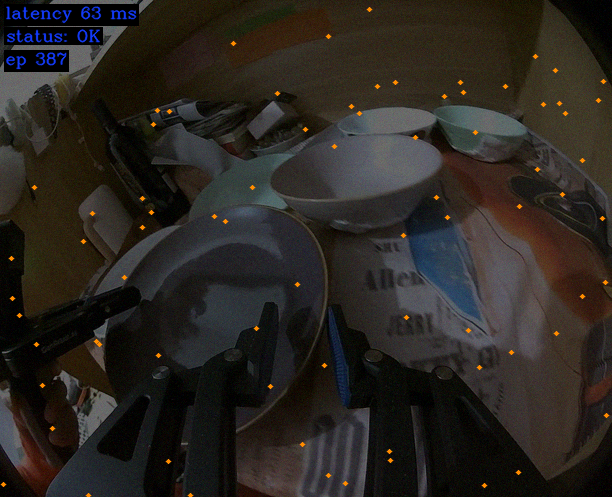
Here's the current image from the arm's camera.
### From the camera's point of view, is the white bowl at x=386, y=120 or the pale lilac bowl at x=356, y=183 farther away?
the white bowl

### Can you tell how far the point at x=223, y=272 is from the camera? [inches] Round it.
around 8 inches

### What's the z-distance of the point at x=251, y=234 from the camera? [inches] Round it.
around 8 inches

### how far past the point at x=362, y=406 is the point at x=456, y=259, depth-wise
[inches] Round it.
around 3 inches

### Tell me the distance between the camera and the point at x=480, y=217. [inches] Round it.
around 6 inches

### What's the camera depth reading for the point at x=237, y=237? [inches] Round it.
around 8 inches

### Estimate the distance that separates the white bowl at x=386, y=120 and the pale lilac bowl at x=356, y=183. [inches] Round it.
around 7 inches

